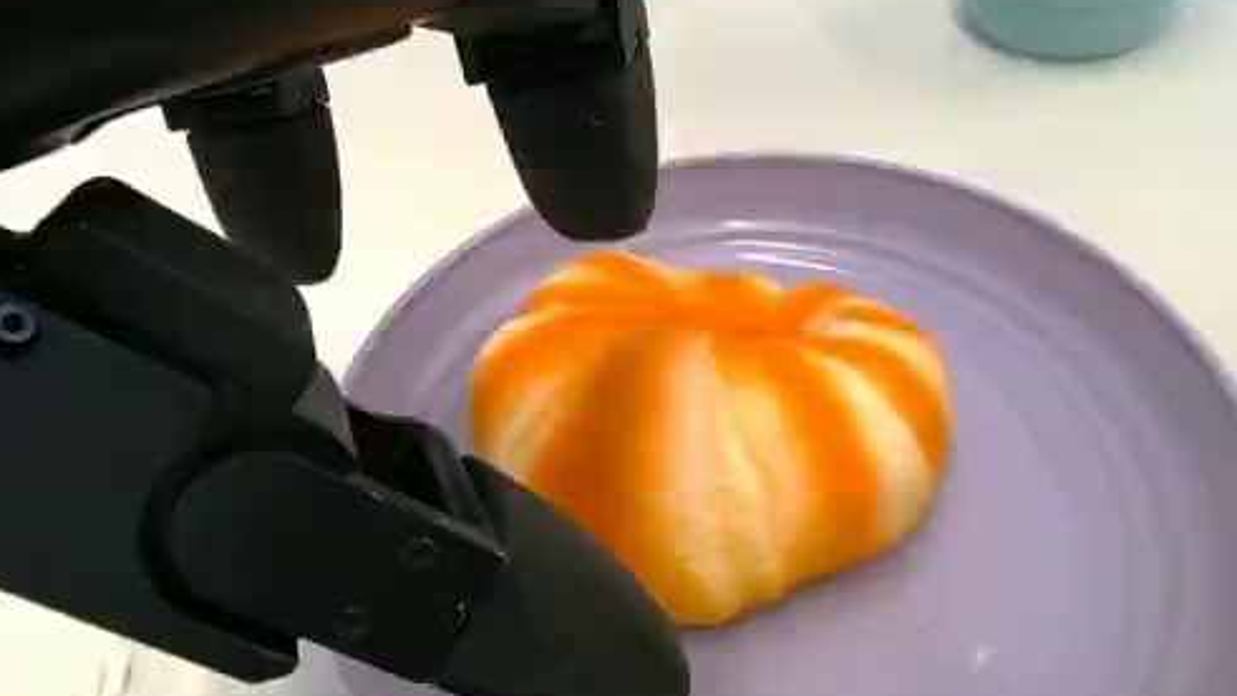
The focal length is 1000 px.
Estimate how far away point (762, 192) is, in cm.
28.6
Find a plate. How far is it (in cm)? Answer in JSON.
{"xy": [1079, 656], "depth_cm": 19.2}
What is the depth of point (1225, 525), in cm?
19.1
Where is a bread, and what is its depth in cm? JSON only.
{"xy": [726, 429], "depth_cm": 19.5}
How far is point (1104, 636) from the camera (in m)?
0.193
